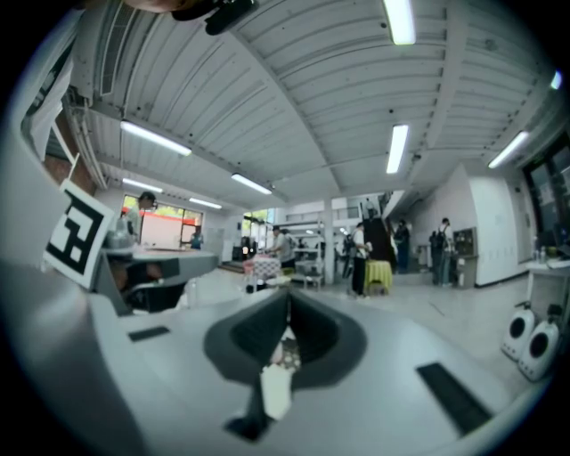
1. The surface at (391, 256) or the surface at (393, 290): which one is farther away from the camera? Tell me briefly.
The surface at (391, 256) is the farther one.
2. The surface at (308, 160) or the surface at (182, 191): which one is farther away from the camera? Tell me briefly.
The surface at (182, 191) is the farther one.
3. Compute the depth of the surface at (234, 161) in camera coordinates. Roughly is fine. Tell me briefly.
The camera is 2.7 meters from the surface at (234, 161).
4. Estimate, in the real 3D scene, the distance from the surface at (393, 290) to the surface at (244, 160). Roughly is fine. Tell me briefly.
4.5 meters
5. How far away from the viewer does the surface at (244, 160) sit? Roughly is fine. Tell me briefly.
Around 2.7 meters.
6. the depth at the surface at (184, 168)? Roughly is fine. Tell me briefly.
About 2.7 meters.
